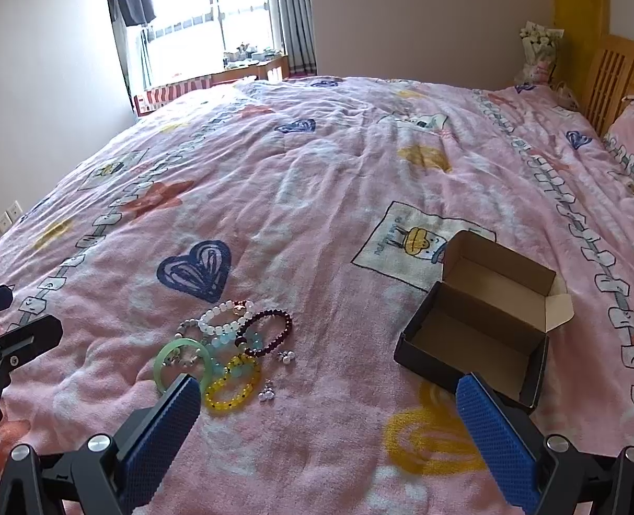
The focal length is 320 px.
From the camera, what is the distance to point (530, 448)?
60mm

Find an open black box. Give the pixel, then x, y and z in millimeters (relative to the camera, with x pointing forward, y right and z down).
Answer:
(476, 322), at (334, 185, 72)

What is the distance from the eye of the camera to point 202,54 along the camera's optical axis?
94.75 inches

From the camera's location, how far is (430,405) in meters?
0.273

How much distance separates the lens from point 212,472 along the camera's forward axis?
234 millimetres

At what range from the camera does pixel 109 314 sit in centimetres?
39.4

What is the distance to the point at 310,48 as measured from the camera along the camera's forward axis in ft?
7.110

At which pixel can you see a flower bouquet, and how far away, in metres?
(539, 53), 1.135 metres

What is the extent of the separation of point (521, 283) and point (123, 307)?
56.2cm

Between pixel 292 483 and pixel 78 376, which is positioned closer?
pixel 292 483

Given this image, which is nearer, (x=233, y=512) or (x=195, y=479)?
(x=233, y=512)

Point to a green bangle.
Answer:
(180,364)

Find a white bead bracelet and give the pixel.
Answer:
[225, 318]

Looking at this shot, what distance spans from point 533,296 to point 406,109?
804mm

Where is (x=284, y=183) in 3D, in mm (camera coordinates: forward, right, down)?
(606, -62, -143)

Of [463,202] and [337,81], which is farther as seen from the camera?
[337,81]

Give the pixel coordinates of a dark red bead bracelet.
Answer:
(267, 331)

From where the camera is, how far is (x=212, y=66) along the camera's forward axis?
7.007 ft

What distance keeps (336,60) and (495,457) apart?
216.7 cm

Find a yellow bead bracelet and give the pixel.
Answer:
(231, 383)

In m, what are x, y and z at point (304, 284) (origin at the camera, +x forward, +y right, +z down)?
(0.404, -0.016, 0.034)

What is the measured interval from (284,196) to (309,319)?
0.900 feet

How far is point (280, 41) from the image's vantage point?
7.161 ft
